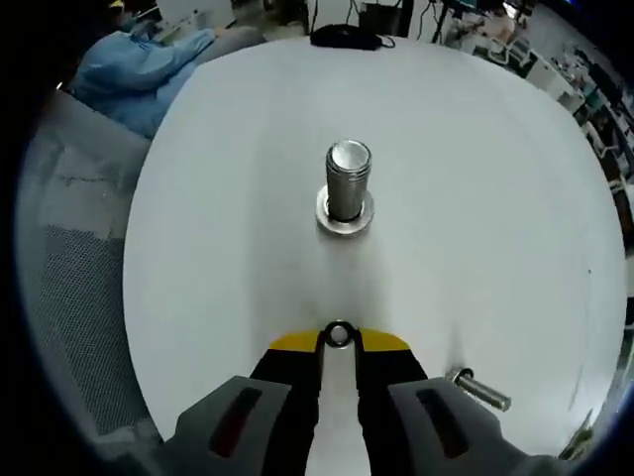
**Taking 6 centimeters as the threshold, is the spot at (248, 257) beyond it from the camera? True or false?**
True.

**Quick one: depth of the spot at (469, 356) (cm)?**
11.2 centimeters.

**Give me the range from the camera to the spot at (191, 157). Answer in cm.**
16.4 centimeters.

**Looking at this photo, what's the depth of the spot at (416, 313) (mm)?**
124 millimeters.

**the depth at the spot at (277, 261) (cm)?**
13.5 centimeters.

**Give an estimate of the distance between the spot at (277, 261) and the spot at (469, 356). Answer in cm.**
15.8 centimeters.

